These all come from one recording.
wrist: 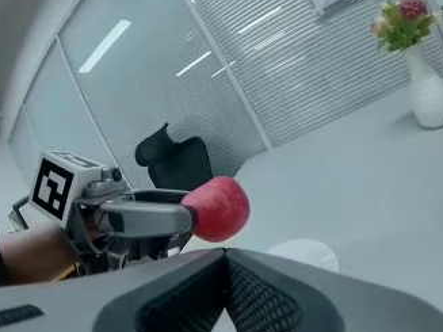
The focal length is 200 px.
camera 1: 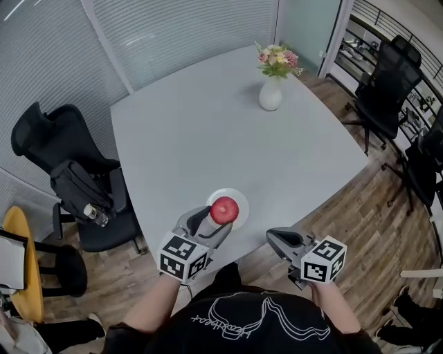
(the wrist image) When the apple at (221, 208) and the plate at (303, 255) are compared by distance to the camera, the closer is the apple.
